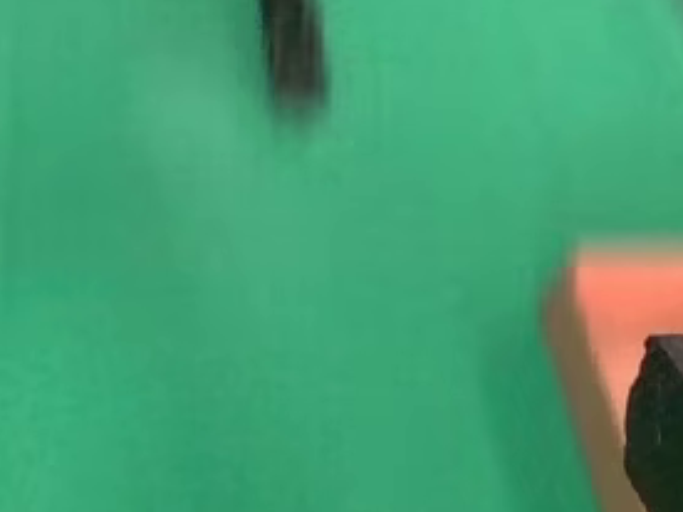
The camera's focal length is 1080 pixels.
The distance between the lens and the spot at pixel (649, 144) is 66 centimetres.
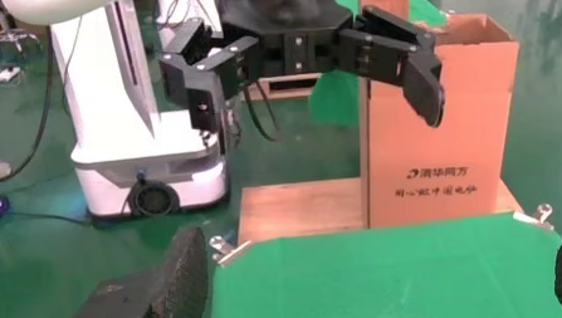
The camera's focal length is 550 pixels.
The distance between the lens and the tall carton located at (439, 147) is 167 centimetres.
